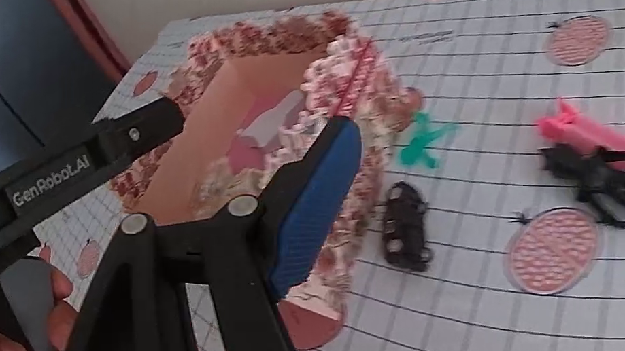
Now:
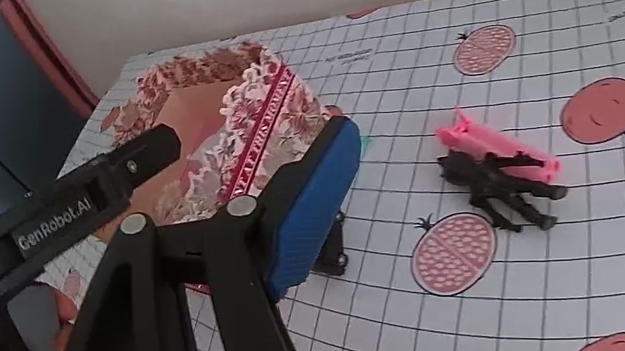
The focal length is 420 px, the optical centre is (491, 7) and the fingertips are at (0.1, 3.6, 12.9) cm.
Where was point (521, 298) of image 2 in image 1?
out of view
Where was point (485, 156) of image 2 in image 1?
[594, 149]
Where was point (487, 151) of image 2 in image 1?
[596, 144]
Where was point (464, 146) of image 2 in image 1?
[569, 139]
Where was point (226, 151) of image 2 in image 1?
[307, 131]
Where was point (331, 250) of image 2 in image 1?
[413, 244]
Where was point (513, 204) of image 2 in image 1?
[622, 200]
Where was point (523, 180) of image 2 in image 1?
out of view
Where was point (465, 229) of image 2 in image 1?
[566, 225]
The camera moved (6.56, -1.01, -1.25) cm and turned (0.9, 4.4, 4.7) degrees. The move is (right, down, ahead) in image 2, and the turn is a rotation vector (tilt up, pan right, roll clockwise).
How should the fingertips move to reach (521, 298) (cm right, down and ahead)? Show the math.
Match in image 1: out of view, so can't triangulate
Depth by eye ~ 23.1 cm
Right of the camera ~ 2.0 cm
Down from the camera ~ 19.5 cm
Offset = (right, down, depth) - fingertips = (2.0, 19.5, 23.1) - (0.1, 3.6, 12.9) = (1.9, 15.9, 10.2) cm
Between the fingers? no
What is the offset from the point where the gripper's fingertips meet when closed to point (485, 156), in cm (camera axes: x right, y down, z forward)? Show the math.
Match in image 1: (594, 149)
Lens distortion: too large to triangulate
Depth by eye ~ 30.8 cm
Right of the camera ~ -0.5 cm
Down from the camera ~ 11.5 cm
Offset = (right, down, depth) - fingertips = (-0.5, 11.5, 30.8) - (0.1, 3.6, 12.9) = (-0.6, 7.9, 17.9) cm
Between the fingers? no
